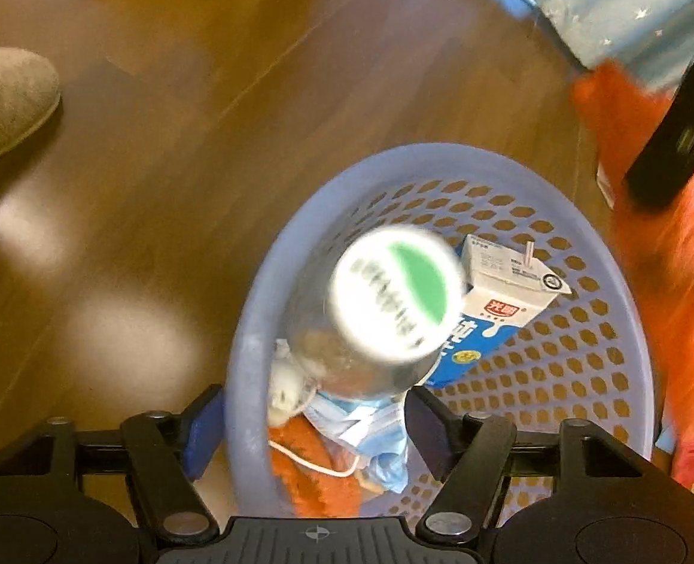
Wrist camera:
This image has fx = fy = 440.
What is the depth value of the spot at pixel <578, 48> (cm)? 70.9 cm
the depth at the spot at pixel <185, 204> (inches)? 13.1 in
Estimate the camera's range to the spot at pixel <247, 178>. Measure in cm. 35.9 cm
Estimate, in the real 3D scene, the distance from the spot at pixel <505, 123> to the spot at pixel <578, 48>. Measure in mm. 422 mm
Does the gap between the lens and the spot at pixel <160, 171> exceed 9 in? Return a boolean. true
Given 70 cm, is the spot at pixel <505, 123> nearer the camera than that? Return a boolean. true
